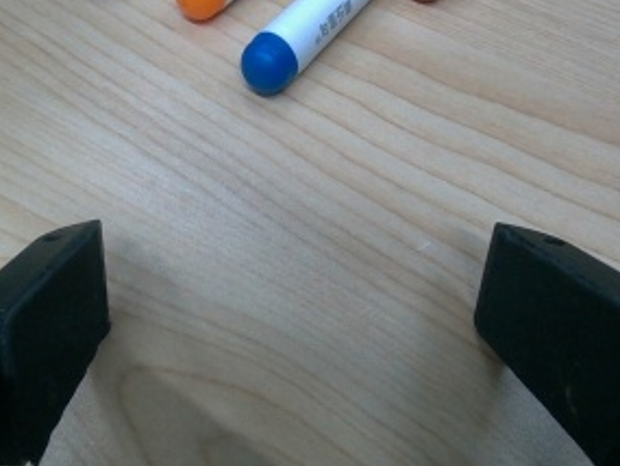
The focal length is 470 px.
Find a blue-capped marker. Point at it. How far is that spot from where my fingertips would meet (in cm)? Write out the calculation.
Where the fingertips would meet: pixel (282, 264), depth ≈ 11.2 cm
Blue-capped marker: pixel (281, 48), depth ≈ 12.2 cm
Forward = object depth - fingertip depth = 12.2 - 11.2 = 1.0 cm
Right of the fingertips ≈ 0.1 cm
Down from the fingertips ≈ -5.5 cm
Straight-line distance = sqrt(forward^2 + right^2 + down^2) = sqrt(1.0^2 + 0.1^2 + (-5.5)^2) = 5.6 cm
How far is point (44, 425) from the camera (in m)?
0.069
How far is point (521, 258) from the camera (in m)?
0.078
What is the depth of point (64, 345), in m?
0.074
